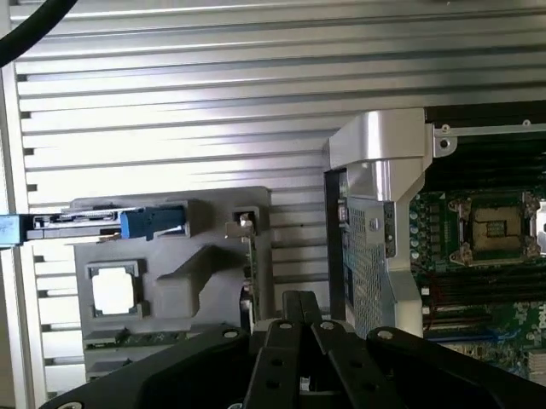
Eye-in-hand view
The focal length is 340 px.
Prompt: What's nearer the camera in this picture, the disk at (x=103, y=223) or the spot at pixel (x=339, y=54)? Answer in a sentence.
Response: The disk at (x=103, y=223) is nearer.

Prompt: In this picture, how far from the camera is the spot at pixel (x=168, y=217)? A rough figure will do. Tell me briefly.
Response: 28 centimetres or so.

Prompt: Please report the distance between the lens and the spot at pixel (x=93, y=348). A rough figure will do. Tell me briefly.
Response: Estimated at 35 centimetres.

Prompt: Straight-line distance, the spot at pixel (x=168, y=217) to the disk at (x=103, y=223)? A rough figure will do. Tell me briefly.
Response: Straight line: 7 centimetres.

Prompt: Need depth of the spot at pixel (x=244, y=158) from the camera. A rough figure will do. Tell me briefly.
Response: Estimated at 37 centimetres.

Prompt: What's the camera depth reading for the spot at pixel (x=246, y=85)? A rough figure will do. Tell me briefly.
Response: Roughly 37 centimetres.

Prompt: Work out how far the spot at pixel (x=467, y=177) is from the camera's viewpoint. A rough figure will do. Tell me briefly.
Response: 35 centimetres from the camera.

